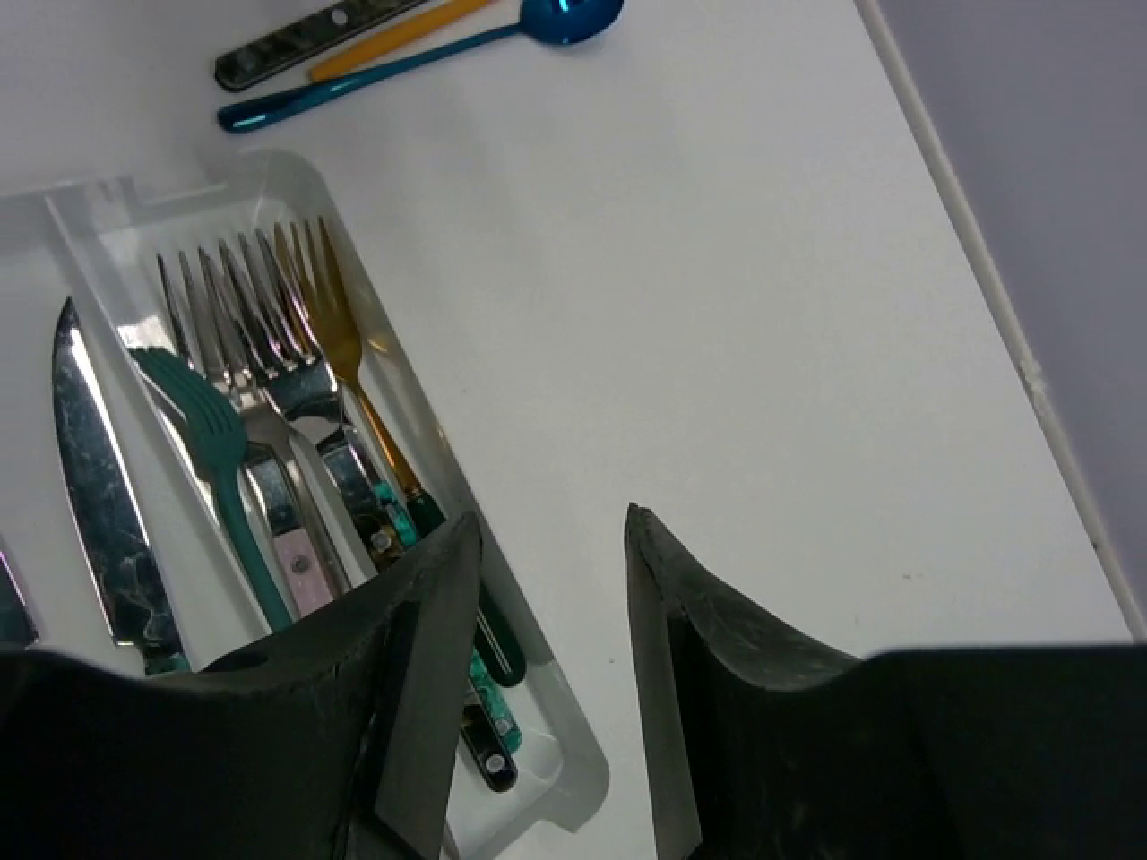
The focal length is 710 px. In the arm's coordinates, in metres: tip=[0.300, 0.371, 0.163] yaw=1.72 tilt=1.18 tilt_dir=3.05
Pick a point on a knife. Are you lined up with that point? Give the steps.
Knife: at (104, 511)
Going straight down, the gripper lands at: (383, 564)
Gap right in the picture ≈ -0.089 m
Gap up in the picture ≈ 0.013 m
Picture right, in the arm's axes = (cos(yaw), sin(yaw)) = (cos(1.72), sin(1.72)) = (-0.149, 0.989)
Picture up, in the arm's axes = (-sin(yaw), cos(yaw)) = (-0.989, -0.149)
Move = gap right × picture right + gap up × picture up = -0.089 × (-0.149, 0.989) + 0.013 × (-0.989, -0.149) = (0.000, -0.090) m
Goal = tip + move = (0.300, 0.371) + (0.000, -0.090) = (0.300, 0.281) m
Length of the move = √(0.000² + (-0.090)²) = 0.090 m
Lined up (within 0.02 m)? 0.090 ≥ 0.02, so no
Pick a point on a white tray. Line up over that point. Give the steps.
White tray: at (85, 242)
Going straight down, the gripper lands at: (383, 564)
Gap right in the picture ≈ -0.106 m
Gap up in the picture ≈ 0.098 m
Picture right, in the arm's axes = (cos(yaw), sin(yaw)) = (cos(1.72), sin(1.72)) = (-0.149, 0.989)
Picture up, in the arm's axes = (-sin(yaw), cos(yaw)) = (-0.989, -0.149)
Move = gap right × picture right + gap up × picture up = -0.106 × (-0.149, 0.989) + 0.098 × (-0.989, -0.149) = (-0.081, -0.119) m
Goal = tip + move = (0.300, 0.371) + (-0.081, -0.119) = (0.219, 0.252) m
Length of the move = √((-0.081)² + (-0.119)²) = 0.144 m
Already lined up (within 0.02 m)? 0.144 ≥ 0.02, so no
